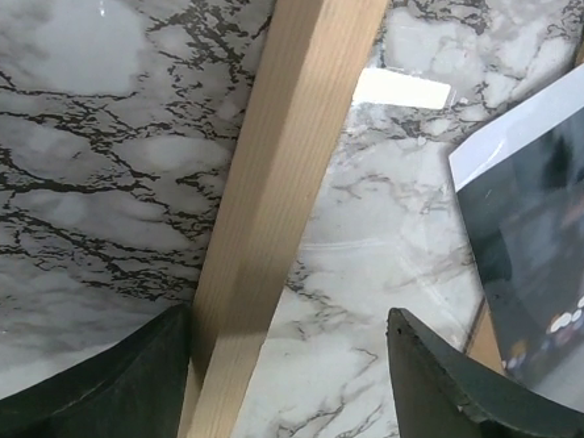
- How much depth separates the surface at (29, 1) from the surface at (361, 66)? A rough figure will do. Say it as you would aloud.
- twenty millimetres
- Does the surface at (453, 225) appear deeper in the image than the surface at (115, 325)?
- yes
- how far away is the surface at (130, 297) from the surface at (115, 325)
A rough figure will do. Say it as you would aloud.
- ten millimetres
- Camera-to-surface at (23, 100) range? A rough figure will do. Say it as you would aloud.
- one hundred seven millimetres
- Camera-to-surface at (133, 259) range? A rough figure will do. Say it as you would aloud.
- one hundred thirty-six millimetres
